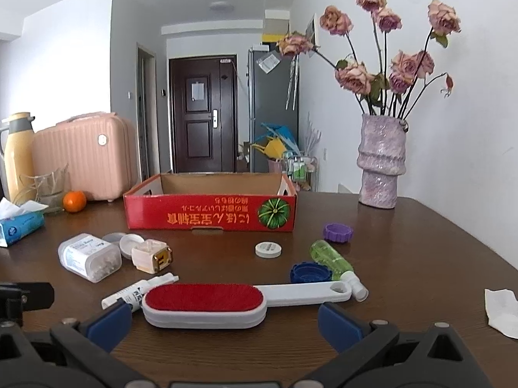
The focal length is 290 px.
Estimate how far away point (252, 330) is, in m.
0.282
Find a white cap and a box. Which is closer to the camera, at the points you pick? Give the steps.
White cap: pixel (360, 292), depth ≈ 30.2 cm
Box: pixel (232, 202), depth ≈ 50.7 cm
Compare the depths: 30.2 < 50.7
Answer: white cap
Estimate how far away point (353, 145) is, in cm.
137.7
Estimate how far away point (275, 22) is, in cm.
299.7
